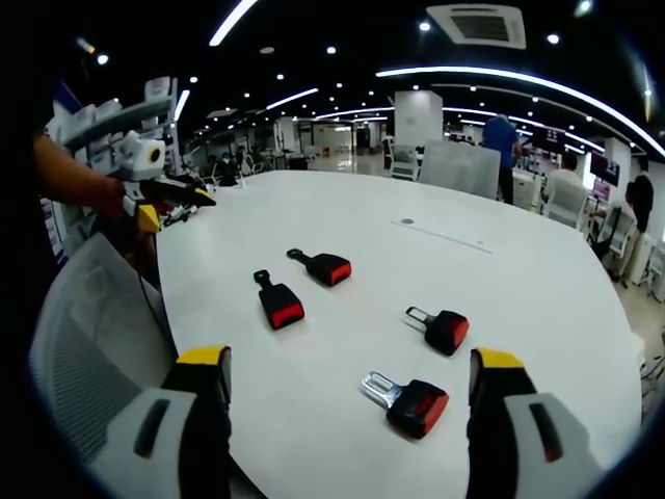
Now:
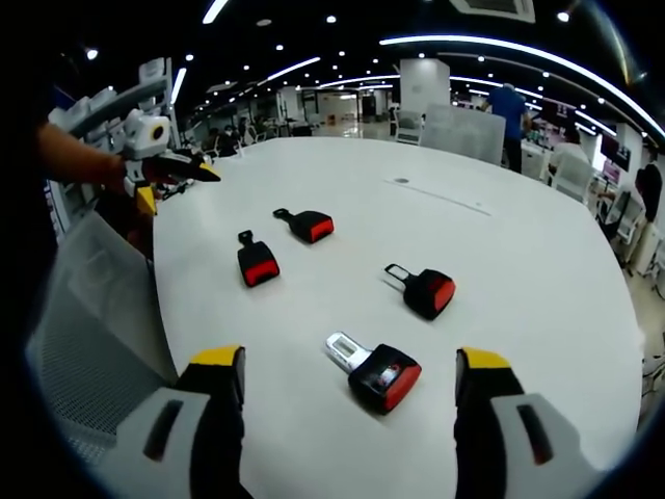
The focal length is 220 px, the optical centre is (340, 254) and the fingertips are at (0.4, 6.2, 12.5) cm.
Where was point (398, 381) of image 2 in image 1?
[432, 409]
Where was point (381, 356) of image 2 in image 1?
[414, 389]
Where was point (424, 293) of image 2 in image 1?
[444, 332]
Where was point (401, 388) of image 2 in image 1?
[434, 415]
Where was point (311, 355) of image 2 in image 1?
[346, 394]
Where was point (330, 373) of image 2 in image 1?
[368, 409]
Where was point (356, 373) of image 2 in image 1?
[394, 407]
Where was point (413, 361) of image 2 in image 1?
[442, 391]
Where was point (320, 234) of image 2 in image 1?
[339, 277]
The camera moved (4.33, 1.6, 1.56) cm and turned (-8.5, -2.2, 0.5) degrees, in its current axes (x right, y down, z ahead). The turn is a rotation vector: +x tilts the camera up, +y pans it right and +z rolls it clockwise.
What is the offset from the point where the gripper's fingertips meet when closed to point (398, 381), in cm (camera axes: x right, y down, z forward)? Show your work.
Match in image 1: (432, 409)
Lens distortion: too large to triangulate
Depth by eye ≈ 14.4 cm
Right of the camera ≈ 4.5 cm
Down from the camera ≈ 9.7 cm
From the fingertips = (right, down, depth) - fingertips = (4.5, 9.7, 14.4) - (0.4, 6.2, 12.5) = (4.1, 3.5, 1.9) cm
Would the fingertips close on that exact spot? no
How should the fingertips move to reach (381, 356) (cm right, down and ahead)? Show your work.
Match in image 1: (414, 389)
Lens distortion: too large to triangulate
Depth by eye ≈ 16.5 cm
Right of the camera ≈ 3.4 cm
Down from the camera ≈ 8.4 cm
From the fingertips = (right, down, depth) - fingertips = (3.4, 8.4, 16.5) - (0.4, 6.2, 12.5) = (3.0, 2.2, 4.0) cm
Would the fingertips close on that exact spot? no
